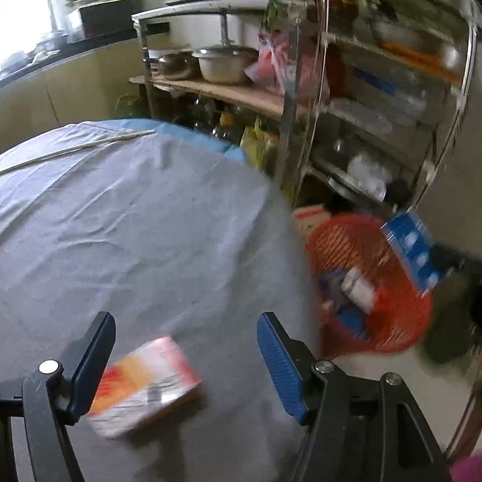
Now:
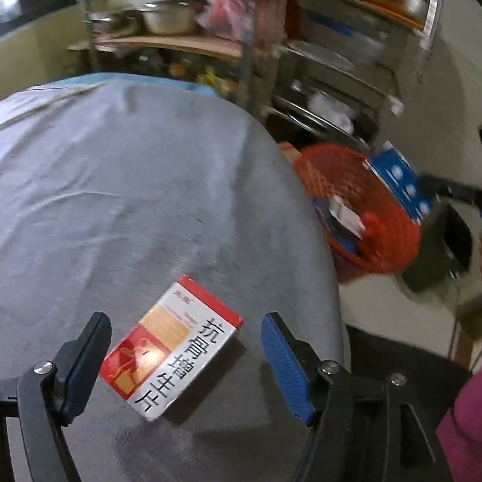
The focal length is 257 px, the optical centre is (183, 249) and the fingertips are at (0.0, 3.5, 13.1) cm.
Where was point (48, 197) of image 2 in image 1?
[77, 238]
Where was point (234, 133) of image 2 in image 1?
[251, 204]
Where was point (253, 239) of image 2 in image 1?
[241, 310]
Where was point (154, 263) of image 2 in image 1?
[148, 319]
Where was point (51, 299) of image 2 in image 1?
[61, 327]
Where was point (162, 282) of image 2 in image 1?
[150, 335]
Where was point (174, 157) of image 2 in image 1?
[190, 221]
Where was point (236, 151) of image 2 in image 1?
[249, 222]
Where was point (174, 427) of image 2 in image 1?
[133, 449]
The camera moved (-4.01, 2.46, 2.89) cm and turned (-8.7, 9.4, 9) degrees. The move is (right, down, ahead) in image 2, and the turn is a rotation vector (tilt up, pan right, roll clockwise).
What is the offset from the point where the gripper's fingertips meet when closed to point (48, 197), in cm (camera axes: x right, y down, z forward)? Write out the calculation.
Match in image 1: (77, 238)
Lens distortion: too large to triangulate
Estimated depth ≈ 25.6 cm
Right of the camera ≈ -15.2 cm
Down from the camera ≈ -5.9 cm
Offset = (right, down, depth) - fingertips = (-15.2, -5.9, 25.6) - (0.0, 3.5, 13.1) = (-15.2, -9.4, 12.5) cm
Between the fingers? no
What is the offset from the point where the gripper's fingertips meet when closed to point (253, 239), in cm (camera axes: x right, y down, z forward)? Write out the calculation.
Match in image 1: (241, 310)
Lens distortion: small
With the camera's turn undone = (241, 310) rotated by (8.7, -9.4, -9) degrees = (203, 263)
Shift in x = 203 - 253 = -50 px
Pixels from centre = 203 - 183 = 20 px
Depth = (focal length × move right - pixels from centre × move ahead) / shift = (257 × (-4.01) - 20 × 2.89) / (-50) = (-1030.57 - 57.8) / (-50) = -1088.37 / (-50) = 21.8 cm
Right of the camera = (x - centre x) × depth / focal length = (253 - 183) × 21.8 / 257 = 5.9 cm
Down from the camera = (y - centre y) × depth / focal length = (239 - 249) × 21.8 / 257 = -0.8 cm
Offset = (right, down, depth) - fingertips = (5.9, -0.8, 21.8) - (0.0, 3.5, 13.1) = (5.9, -4.3, 8.7) cm
Between the fingers? no
